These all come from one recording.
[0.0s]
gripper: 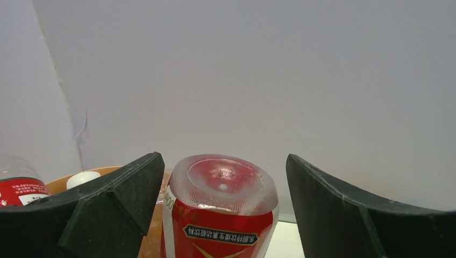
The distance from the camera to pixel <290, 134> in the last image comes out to 0.44 metres.
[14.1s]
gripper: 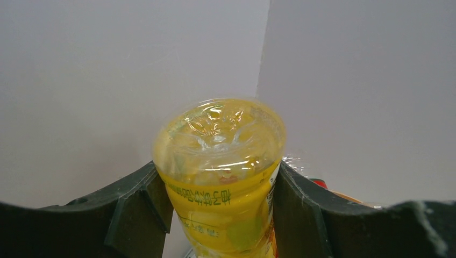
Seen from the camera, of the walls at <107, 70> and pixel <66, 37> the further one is the walls at <107, 70>.
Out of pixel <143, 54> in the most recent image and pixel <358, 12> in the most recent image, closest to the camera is pixel <143, 54> in the most recent image.
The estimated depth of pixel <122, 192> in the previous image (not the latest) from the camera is 0.10 metres.
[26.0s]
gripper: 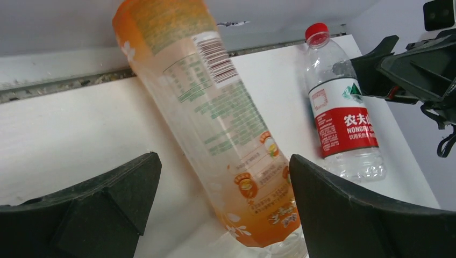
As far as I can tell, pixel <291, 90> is 0.30 metres from the camera.
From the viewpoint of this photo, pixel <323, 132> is 0.28 metres away.
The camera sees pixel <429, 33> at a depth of 0.34 metres.
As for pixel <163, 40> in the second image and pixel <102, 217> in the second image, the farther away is pixel <163, 40> in the second image.
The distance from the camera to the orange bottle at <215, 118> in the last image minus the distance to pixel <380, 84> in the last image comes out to -0.21 metres.
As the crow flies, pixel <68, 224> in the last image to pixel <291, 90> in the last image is 0.28 metres.
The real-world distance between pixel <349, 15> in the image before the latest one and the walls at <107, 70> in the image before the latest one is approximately 0.34 metres.
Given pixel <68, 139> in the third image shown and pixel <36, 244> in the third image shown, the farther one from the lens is pixel <68, 139> in the third image shown.
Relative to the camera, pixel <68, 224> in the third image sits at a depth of 0.07 metres.
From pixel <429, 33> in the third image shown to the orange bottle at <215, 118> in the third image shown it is 0.39 metres.
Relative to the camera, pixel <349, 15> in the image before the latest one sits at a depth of 0.34 metres.
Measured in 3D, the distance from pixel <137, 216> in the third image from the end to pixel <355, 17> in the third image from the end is 0.37 metres.
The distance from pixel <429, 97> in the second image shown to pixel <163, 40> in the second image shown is 0.38 metres.
